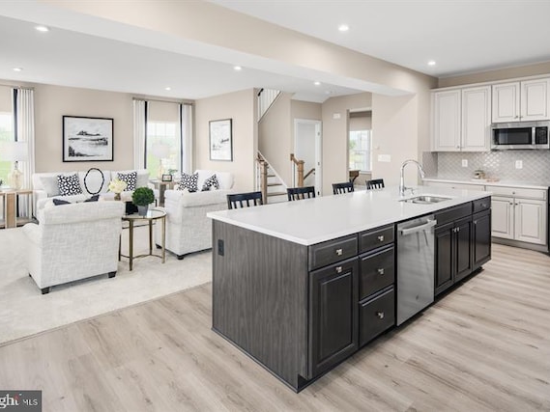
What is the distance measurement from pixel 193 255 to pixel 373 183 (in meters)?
2.66

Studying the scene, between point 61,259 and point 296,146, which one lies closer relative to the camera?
point 61,259

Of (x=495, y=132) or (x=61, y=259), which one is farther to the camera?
(x=495, y=132)

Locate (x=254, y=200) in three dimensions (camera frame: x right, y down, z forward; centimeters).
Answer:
(-19, -5, 349)

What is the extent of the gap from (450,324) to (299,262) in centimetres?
170

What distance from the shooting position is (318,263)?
7.00 ft

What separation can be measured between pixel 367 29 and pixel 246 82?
3.84 meters

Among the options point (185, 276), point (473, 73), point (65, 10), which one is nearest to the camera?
point (65, 10)

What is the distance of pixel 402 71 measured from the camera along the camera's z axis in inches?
225

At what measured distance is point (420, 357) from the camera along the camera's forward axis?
254cm

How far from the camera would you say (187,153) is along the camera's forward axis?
10077 mm

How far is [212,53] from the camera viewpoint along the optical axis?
367 cm

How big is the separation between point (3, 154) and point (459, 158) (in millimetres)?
8168

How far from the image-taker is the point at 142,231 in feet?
21.6

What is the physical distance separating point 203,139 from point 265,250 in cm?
795

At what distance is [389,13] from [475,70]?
320cm

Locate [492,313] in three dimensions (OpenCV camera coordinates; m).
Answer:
(1.89, 0.93, 3.22)

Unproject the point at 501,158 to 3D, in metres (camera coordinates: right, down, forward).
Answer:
(3.61, -0.76, 5.90)

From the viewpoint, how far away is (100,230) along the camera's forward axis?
3.96m

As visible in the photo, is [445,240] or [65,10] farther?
[445,240]

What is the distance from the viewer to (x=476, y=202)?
395 cm

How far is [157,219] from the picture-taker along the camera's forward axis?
479cm

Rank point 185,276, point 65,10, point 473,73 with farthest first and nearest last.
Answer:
1. point 473,73
2. point 185,276
3. point 65,10
